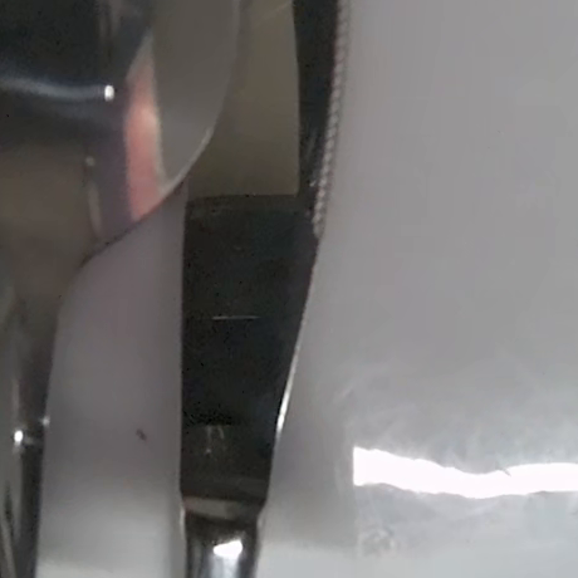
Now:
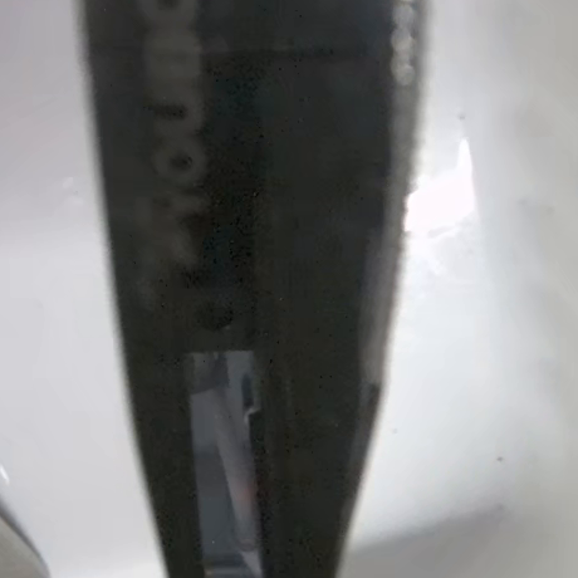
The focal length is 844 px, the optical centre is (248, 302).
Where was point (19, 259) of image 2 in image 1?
out of view
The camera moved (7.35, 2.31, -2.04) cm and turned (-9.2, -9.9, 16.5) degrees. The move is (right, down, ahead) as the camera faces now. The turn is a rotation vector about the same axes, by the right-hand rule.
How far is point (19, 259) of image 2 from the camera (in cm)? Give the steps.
In image 1: out of view, so can't triangulate
Depth ≈ 14.4 cm
